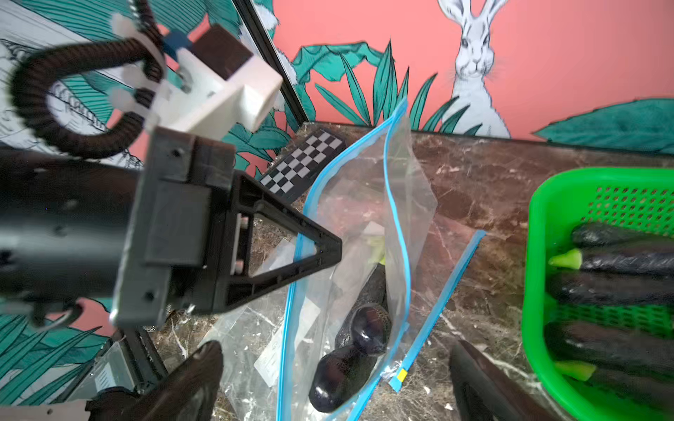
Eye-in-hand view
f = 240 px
**Camera-to-point at [542, 347] range?**
8.8 inches

**How far from the camera would you say the point at [246, 340] is?**
17.9 inches

**Camera-to-point at [82, 368] range?**
22.1 inches

